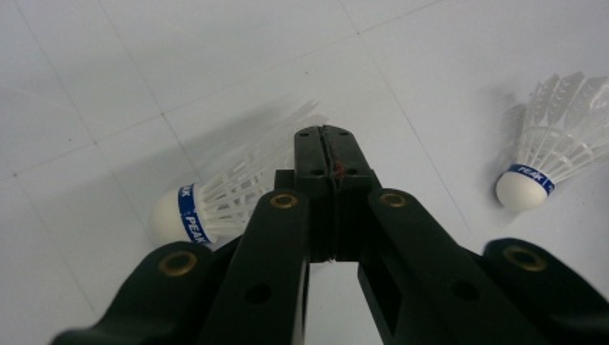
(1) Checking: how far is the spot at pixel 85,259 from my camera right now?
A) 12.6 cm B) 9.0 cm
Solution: A) 12.6 cm
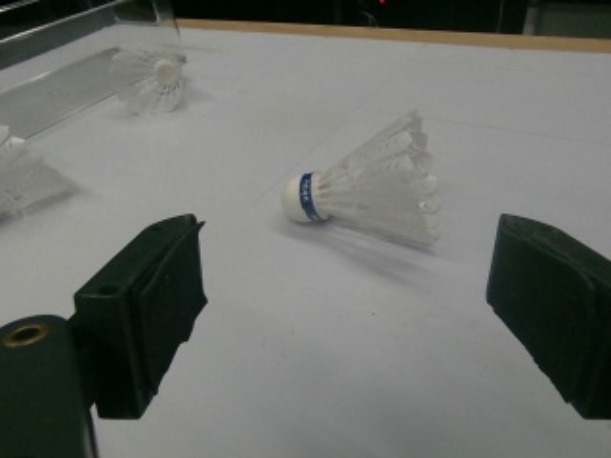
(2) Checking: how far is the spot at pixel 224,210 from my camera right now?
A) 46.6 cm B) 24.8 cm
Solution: B) 24.8 cm
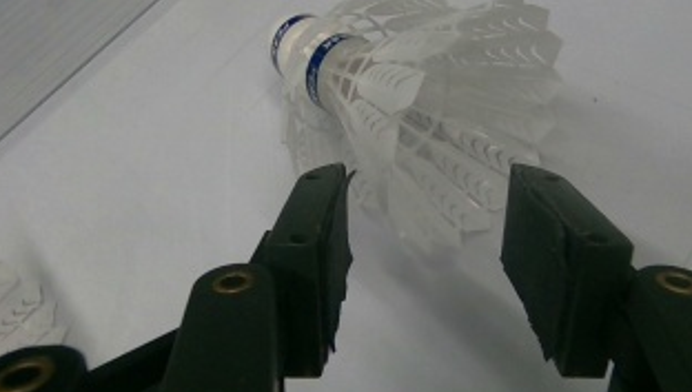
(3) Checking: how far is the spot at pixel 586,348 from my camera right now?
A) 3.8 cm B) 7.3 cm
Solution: B) 7.3 cm
